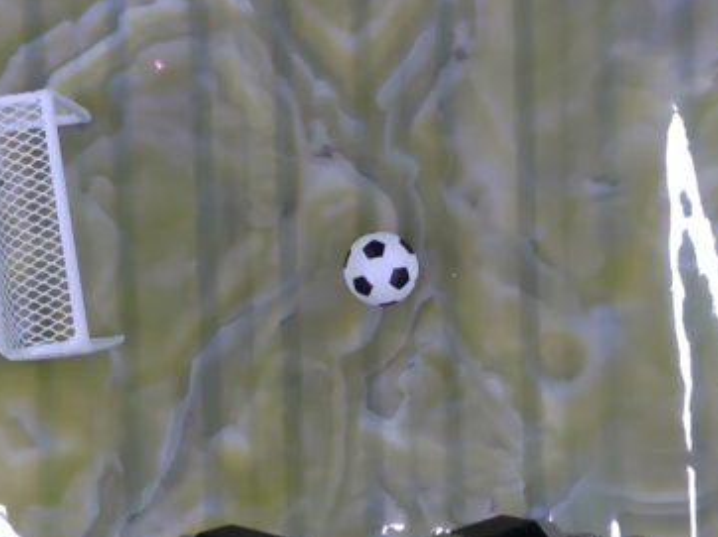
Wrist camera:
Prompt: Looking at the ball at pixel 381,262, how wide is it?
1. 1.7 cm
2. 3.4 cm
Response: 2

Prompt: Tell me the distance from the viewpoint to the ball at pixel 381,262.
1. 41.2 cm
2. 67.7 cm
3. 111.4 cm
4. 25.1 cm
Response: 1

